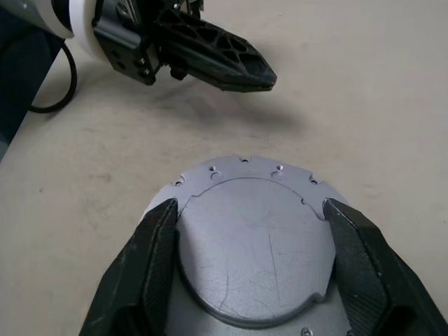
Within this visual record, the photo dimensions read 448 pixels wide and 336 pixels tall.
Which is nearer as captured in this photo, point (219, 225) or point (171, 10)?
point (219, 225)

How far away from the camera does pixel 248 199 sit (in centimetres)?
10.8

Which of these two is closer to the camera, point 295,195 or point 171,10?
point 295,195

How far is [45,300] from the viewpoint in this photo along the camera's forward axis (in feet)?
0.372

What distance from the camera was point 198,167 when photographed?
12.2 cm

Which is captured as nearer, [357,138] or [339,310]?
[339,310]

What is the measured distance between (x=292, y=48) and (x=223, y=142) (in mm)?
113

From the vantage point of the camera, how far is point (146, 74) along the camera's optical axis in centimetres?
15.8

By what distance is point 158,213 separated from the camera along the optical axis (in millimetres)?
92

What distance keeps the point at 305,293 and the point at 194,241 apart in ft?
0.127

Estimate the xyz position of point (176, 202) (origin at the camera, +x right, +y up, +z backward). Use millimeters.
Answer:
(-17, -13, -105)

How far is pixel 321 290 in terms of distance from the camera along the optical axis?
0.082 meters

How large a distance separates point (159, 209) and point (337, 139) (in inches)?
4.47

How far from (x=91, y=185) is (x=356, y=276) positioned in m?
0.135

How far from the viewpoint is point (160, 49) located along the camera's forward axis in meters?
0.156

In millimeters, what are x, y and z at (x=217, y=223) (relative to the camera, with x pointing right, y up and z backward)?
(-1, -21, -100)

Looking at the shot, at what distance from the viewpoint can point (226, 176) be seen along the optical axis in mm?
117

